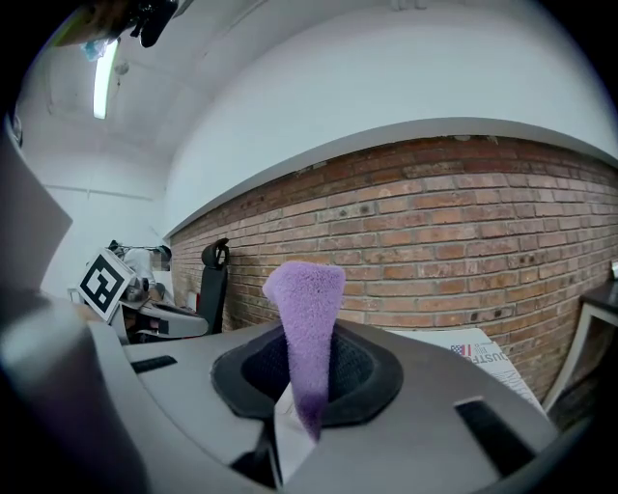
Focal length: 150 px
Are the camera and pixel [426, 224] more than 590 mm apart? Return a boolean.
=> False
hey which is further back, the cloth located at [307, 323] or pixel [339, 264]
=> Pixel [339, 264].
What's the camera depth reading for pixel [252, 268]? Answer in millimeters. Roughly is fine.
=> 817 mm.
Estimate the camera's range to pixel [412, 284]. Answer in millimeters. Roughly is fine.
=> 431 mm.
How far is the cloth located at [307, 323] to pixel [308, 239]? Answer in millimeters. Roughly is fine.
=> 566 mm.
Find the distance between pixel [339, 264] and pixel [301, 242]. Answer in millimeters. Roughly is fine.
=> 198 mm.
